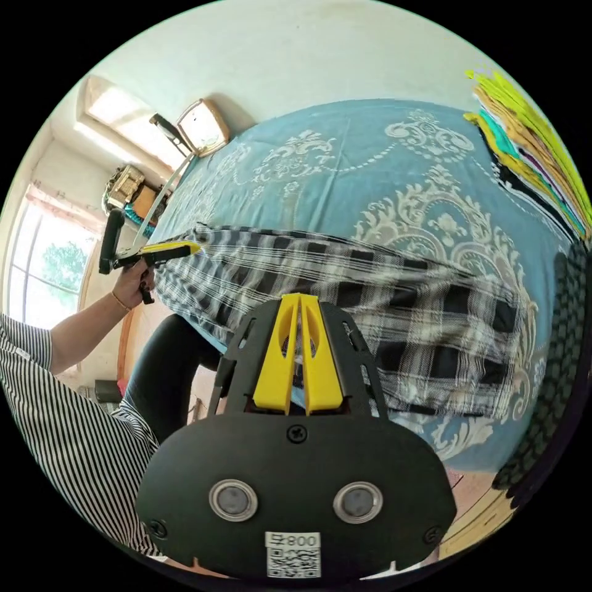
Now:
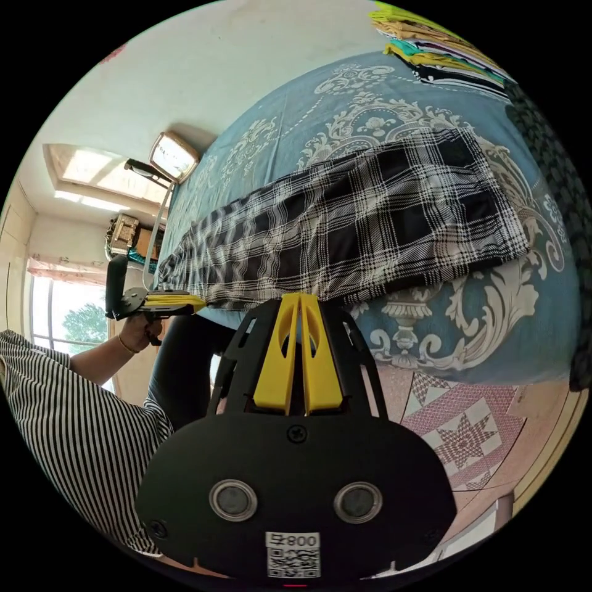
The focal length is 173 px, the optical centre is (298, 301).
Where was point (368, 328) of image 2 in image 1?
hidden
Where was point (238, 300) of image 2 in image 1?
hidden
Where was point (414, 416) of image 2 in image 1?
hidden
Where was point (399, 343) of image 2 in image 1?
hidden
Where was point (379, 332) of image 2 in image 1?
hidden
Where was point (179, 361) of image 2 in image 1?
[166, 375]
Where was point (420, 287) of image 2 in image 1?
[428, 412]
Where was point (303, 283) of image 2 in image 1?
hidden
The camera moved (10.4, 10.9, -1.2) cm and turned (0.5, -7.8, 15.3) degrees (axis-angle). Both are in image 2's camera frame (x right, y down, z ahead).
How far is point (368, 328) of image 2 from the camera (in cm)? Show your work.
Match in image 1: hidden, so can't triangulate
Depth ≈ 17.5 cm
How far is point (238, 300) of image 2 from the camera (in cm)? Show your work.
Match in image 1: hidden, so can't triangulate
Depth ≈ 29.6 cm
